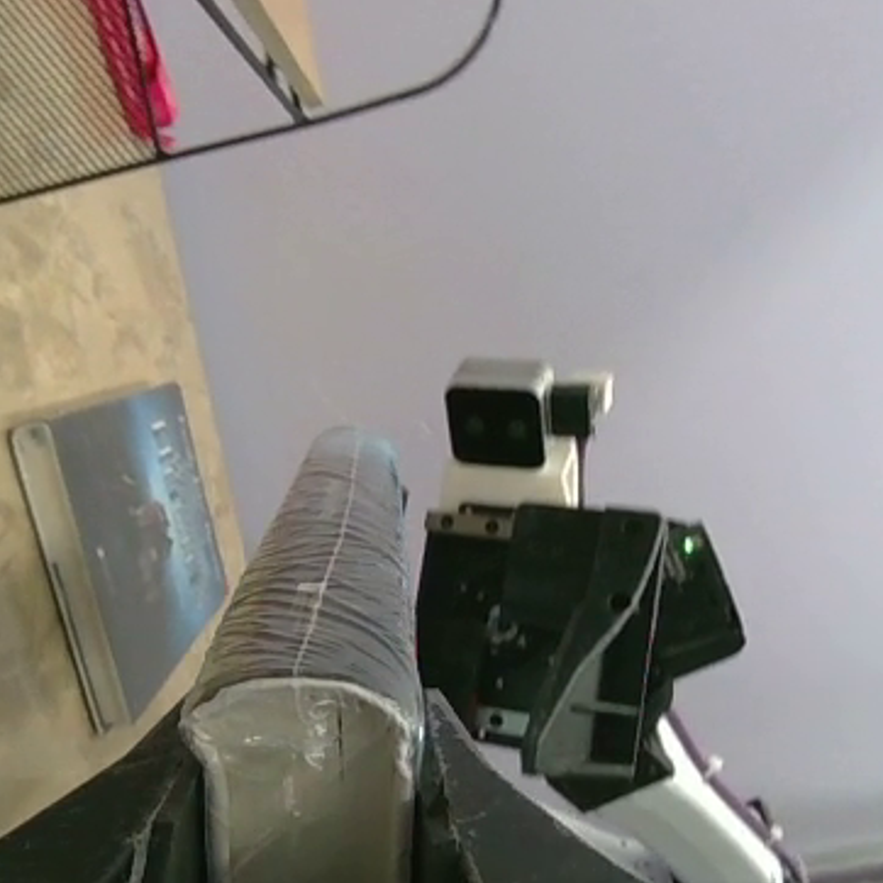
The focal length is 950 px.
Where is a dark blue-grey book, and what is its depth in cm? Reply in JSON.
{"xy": [108, 469], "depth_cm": 48.2}
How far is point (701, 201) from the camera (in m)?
0.77
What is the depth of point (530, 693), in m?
0.38
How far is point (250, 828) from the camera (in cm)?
9.9
